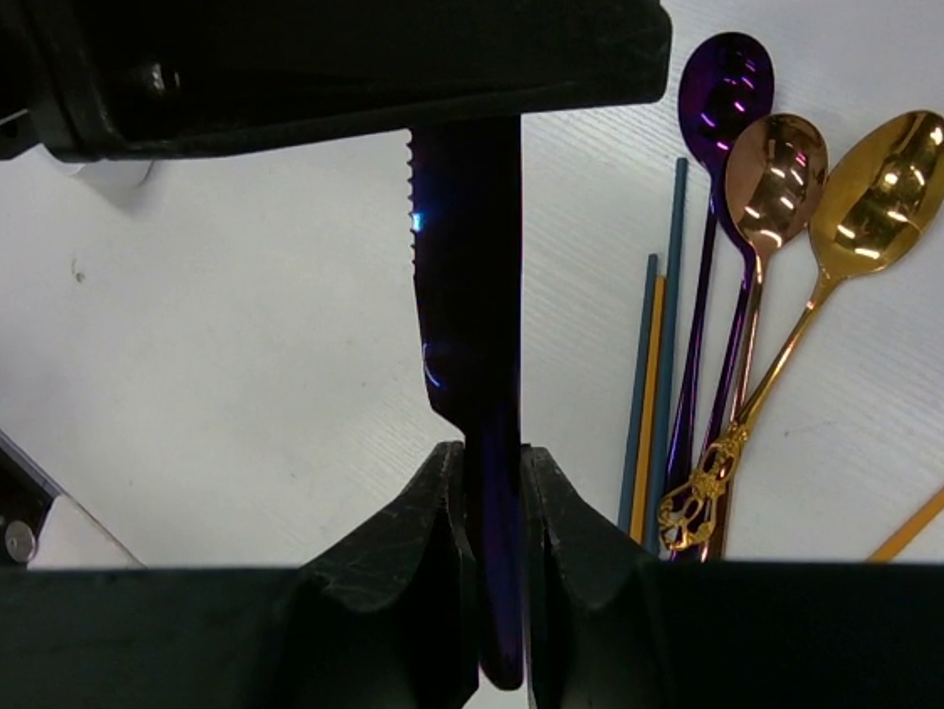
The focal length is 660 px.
> If the camera swivels sideways, in which direction, right or left, is the purple spoon located at <726, 83> lost before it is ever centred? Format: JSON
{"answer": "left"}
> Would shifting the purple spoon located at <726, 83> to the left, in the camera's view, reduce its clearance from the gold spoon located at <884, 195>? Format: JSON
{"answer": "no"}
> Measuring sideways from the gold spoon located at <884, 195>, which edge of the frame, left or right, could a ruler reach only in the longest distance? Format: JSON
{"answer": "left"}
